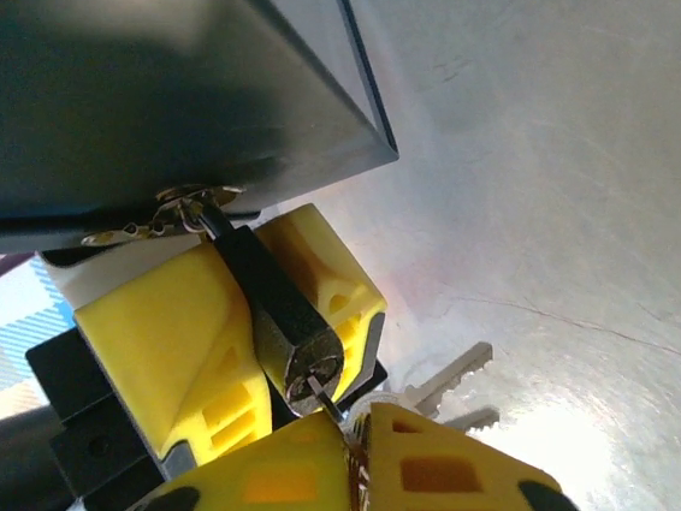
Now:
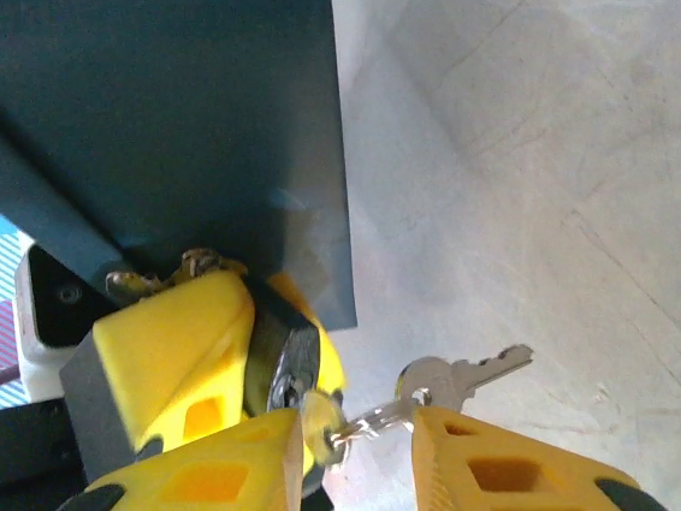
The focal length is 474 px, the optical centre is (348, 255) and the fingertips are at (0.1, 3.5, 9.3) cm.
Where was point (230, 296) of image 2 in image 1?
[213, 292]
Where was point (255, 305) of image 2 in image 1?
[247, 297]
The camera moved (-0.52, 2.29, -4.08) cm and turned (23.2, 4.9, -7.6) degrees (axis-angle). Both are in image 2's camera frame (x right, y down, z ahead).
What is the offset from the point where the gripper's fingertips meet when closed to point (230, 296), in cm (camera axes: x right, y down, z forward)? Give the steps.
Match in image 1: (213, 292)
Lens distortion: small
Without the rotation = (213, 292) rotated by (-23.2, -4.9, 7.6) degrees = (130, 482)
Disparity in y = 482 - 296 = 186 px
Pixels from centre = 482 - 255 = 227 px
Depth = (focal length × move down - pixels from centre × move ahead) / disparity = (474 × 2.29 - 227 × (-4.08)) / 186 = (1085.46 - (-926.16)) / 186 = 2011.62 / 186 = 10.8 cm
Right of the camera = (x - centre x) × depth / focal length = (230 - 348) × 10.8 / 474 = -2.7 cm
Down from the camera = (y - centre y) × depth / focal length = (296 - 255) × 10.8 / 474 = 0.9 cm
From the fingertips = (right, down, depth) - fingertips = (-2.7, 0.9, 10.8) - (0.1, 3.5, 9.3) = (-2.8, -2.6, 1.5) cm
Between the fingers? no
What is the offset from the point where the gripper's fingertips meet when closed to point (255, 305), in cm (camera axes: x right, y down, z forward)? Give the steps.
Match in image 1: (247, 297)
Lens distortion: small
Without the rotation = (247, 297) rotated by (-23.2, -4.9, 7.6) degrees = (168, 493)
Disparity in y = 493 - 305 = 188 px
Pixels from centre = 493 - 255 = 238 px
Depth = (focal length × move down - pixels from centre × move ahead) / disparity = (474 × 2.29 - 238 × (-4.08)) / 188 = (1085.46 - (-971.04)) / 188 = 2056.5 / 188 = 10.9 cm
Right of the camera = (x - centre x) × depth / focal length = (255 - 348) × 10.9 / 474 = -2.1 cm
Down from the camera = (y - centre y) × depth / focal length = (305 - 255) × 10.9 / 474 = 1.1 cm
From the fingertips = (right, down, depth) - fingertips = (-2.1, 1.1, 10.9) - (0.1, 3.5, 9.3) = (-2.2, -2.4, 1.6) cm
Between the fingers? no
